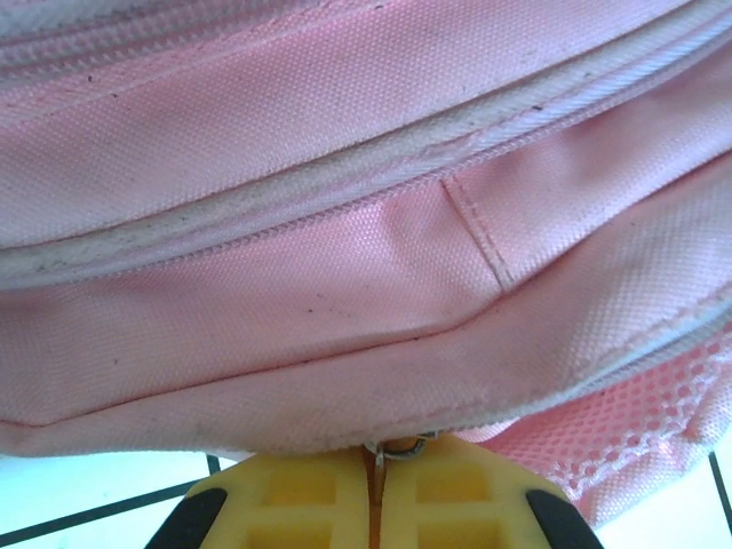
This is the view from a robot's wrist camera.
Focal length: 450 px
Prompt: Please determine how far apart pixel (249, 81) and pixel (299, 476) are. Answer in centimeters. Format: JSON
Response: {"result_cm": 6}

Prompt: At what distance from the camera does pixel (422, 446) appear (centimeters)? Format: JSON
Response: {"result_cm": 8}

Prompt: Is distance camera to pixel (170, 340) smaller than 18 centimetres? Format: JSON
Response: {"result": true}

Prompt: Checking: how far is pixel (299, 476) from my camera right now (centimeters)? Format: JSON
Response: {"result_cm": 7}

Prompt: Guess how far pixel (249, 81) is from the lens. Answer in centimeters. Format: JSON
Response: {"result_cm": 7}

